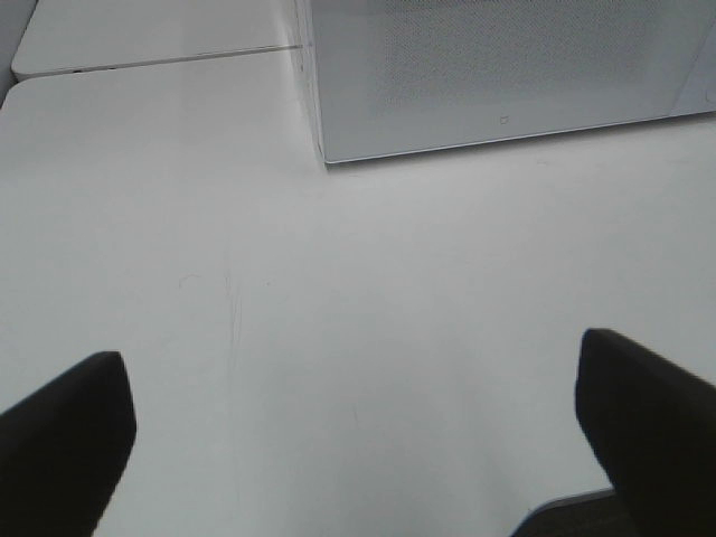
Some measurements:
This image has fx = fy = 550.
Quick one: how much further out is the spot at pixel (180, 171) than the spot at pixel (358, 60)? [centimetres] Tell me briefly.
The spot at pixel (180, 171) sits 10.8 cm further back.
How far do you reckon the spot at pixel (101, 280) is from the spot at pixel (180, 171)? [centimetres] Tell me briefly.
Roughly 14.0 cm in a straight line.
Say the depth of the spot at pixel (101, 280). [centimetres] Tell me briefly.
I'd say 46.2 cm.
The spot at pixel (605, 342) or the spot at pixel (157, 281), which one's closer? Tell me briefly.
It looks like the spot at pixel (605, 342) is nearer.
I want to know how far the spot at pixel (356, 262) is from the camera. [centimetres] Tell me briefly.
I'd say 46.6 cm.
